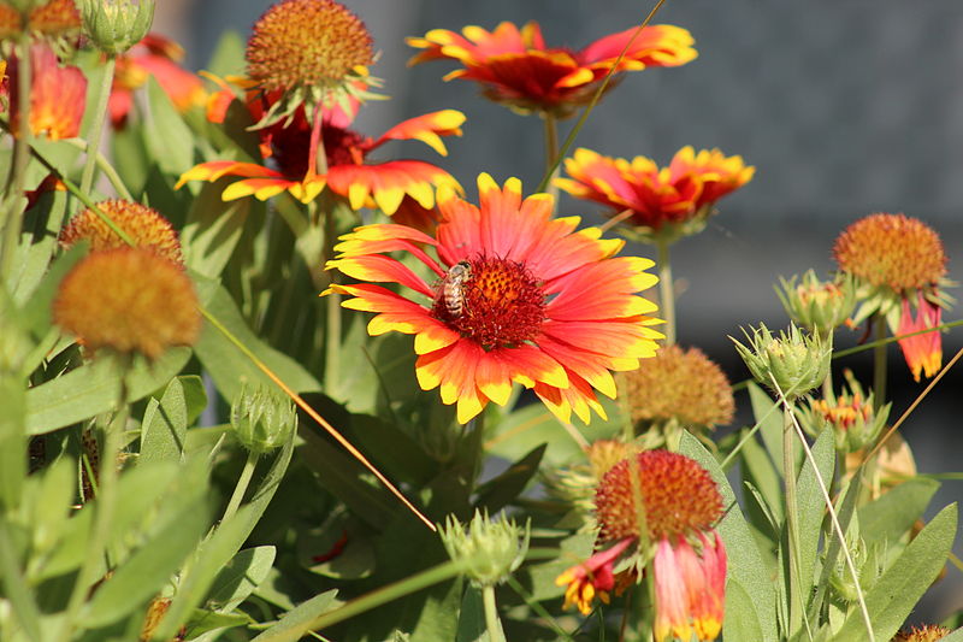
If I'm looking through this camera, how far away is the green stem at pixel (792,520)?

Approx. 0.341m

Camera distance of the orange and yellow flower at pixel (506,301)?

Approx. 0.400m

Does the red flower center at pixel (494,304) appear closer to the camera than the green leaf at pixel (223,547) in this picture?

No

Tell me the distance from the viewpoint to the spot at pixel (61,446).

Approx. 0.355m

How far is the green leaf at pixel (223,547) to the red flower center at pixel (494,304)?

Approx. 0.140m

